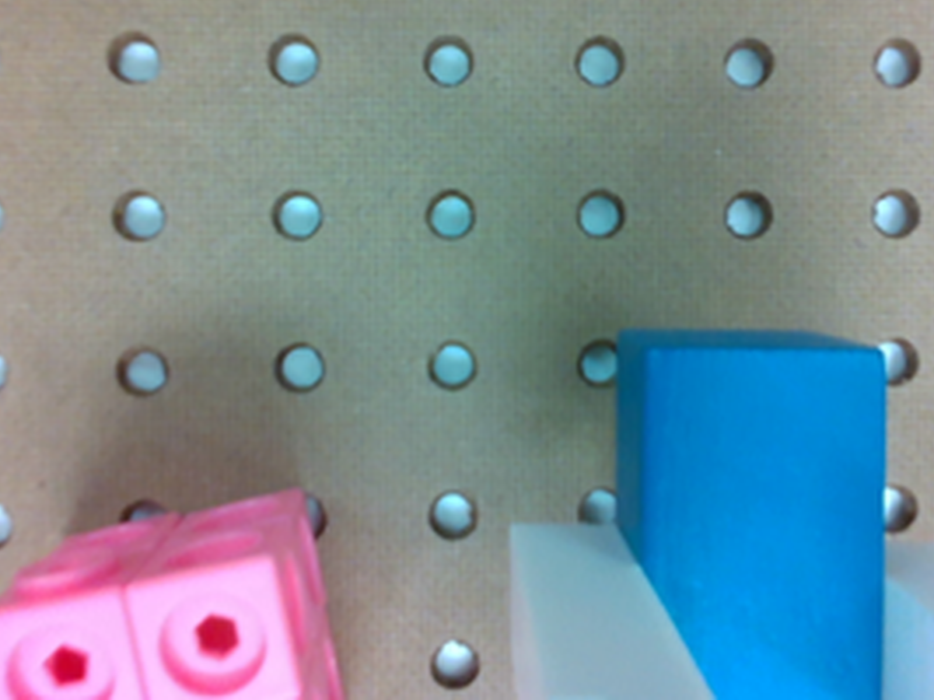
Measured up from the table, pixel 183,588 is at 1.5 inches.
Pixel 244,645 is 1.5 inches above the table.
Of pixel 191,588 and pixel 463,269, pixel 191,588 is higher.
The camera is 6.9 inches above the table.
